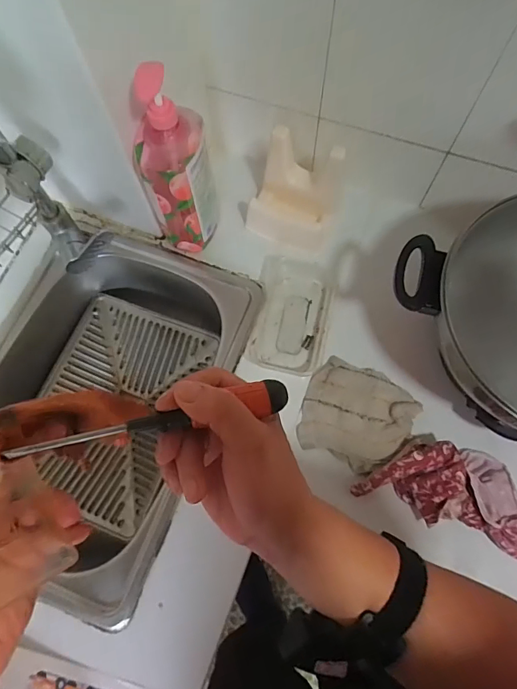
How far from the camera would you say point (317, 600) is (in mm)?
299

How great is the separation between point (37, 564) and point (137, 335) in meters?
0.527

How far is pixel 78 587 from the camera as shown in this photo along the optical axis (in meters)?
0.552

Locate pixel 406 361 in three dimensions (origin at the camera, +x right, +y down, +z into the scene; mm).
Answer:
(236, 27, 668)

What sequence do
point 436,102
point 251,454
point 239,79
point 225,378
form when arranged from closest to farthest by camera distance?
point 251,454 < point 225,378 < point 436,102 < point 239,79

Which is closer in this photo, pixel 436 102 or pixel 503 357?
pixel 436 102

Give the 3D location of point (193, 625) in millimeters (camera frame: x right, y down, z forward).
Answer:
(-85, 365, 544)

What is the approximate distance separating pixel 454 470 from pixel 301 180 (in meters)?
0.483

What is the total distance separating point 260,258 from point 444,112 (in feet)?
1.079

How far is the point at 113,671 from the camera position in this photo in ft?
1.733

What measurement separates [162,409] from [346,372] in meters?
0.389

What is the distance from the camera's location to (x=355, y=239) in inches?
28.32

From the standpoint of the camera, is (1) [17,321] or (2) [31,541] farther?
(1) [17,321]

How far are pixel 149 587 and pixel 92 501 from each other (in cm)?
19.2

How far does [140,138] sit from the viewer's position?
540 mm

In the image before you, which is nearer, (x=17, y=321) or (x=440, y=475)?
(x=440, y=475)

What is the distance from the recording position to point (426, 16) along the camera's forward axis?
1.650 feet

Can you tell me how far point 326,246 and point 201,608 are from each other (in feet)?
1.857

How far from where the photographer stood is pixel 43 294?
2.266ft

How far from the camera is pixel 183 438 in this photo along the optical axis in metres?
0.302

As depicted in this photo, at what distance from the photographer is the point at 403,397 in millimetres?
616

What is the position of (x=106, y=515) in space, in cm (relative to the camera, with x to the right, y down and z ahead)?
(-24.6, 27.7, 67.8)

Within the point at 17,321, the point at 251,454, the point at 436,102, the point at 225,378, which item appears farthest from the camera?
the point at 17,321
